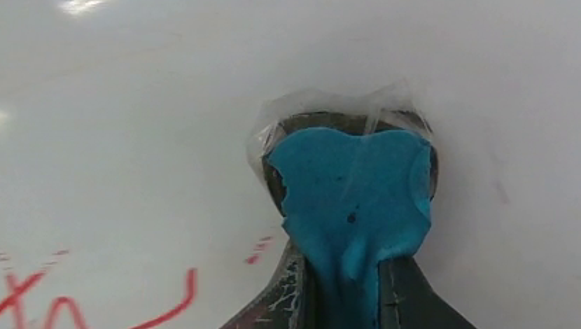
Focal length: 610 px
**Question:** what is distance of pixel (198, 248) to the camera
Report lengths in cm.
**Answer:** approximately 15.0 cm

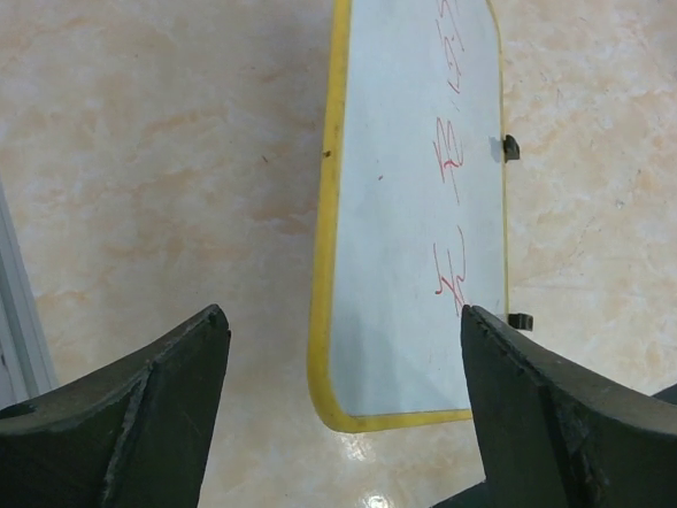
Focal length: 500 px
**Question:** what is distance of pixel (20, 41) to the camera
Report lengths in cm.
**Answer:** approximately 44.2 cm

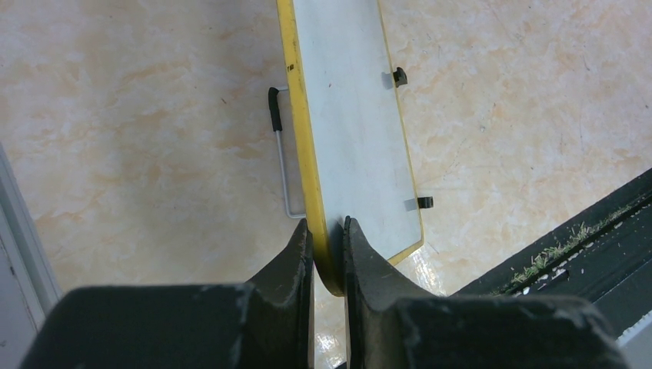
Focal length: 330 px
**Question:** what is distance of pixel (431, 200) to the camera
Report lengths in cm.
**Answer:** approximately 40.3 cm

